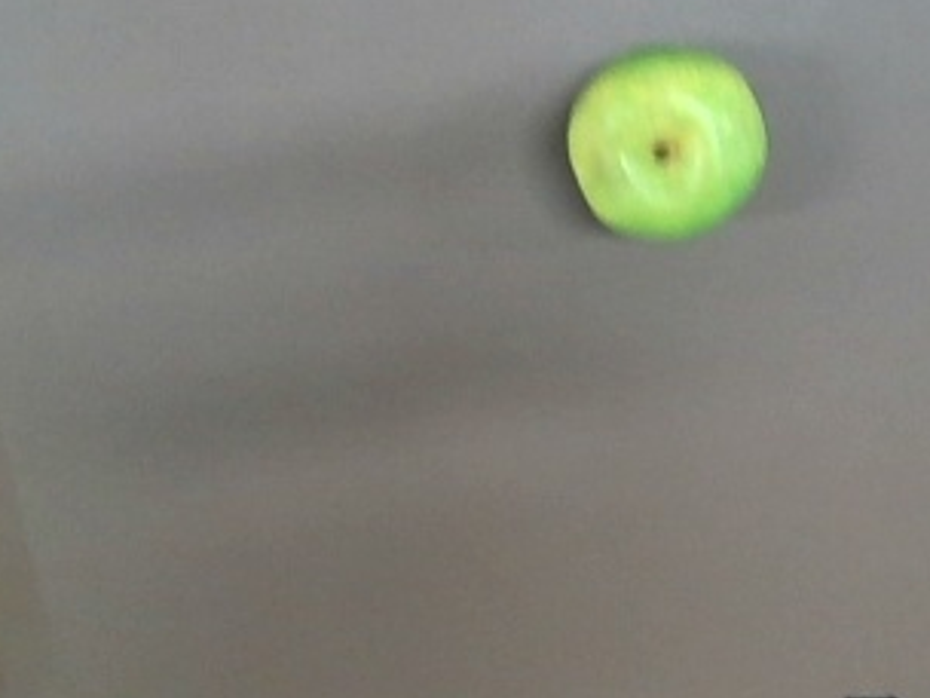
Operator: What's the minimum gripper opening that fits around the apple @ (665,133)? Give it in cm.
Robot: 7.9 cm
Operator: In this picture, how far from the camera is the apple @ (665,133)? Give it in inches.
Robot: 18.5 in
